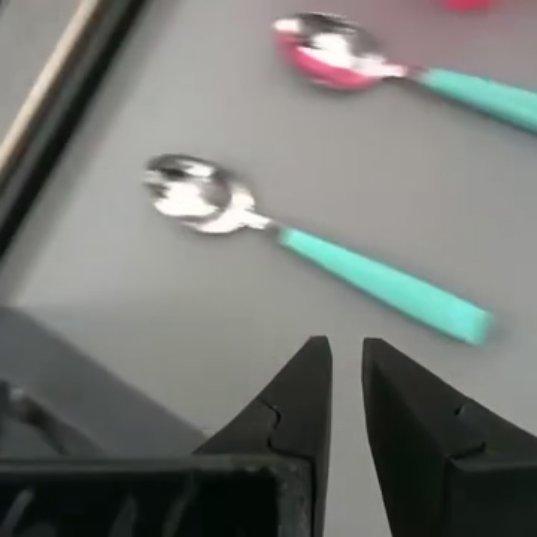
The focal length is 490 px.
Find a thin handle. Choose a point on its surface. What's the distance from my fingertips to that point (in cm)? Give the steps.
Where the fingertips would meet: pixel (347, 357), depth ≈ 11.0 cm
Thin handle: pixel (425, 303), depth ≈ 23.7 cm
Ahead = object depth - fingertip depth = 23.7 - 11.0 = 12.7 cm
Right of the fingertips ≈ 5.0 cm
Down from the fingertips ≈ -0.4 cm
Straight-line distance = √(ahead² + right² + down²) = √(12.7² + 5.0² + (-0.4)²) = 13.7 cm
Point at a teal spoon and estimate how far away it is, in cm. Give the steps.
Location: (197, 193)
Opposite edges: (147, 169), (488, 332)
Size in pixels = √((488 - 147)² + (332 - 169)²) = 378 px
Actual size ≈ 19.2 cm
Depth = focal length · actual size / size in pixels = 490 · 19.2 / 378 = 24.9 cm
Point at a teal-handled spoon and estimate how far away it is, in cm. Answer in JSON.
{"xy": [330, 49], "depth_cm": 25.2}
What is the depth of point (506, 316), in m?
0.242
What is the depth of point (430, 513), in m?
0.063
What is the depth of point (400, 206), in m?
0.255
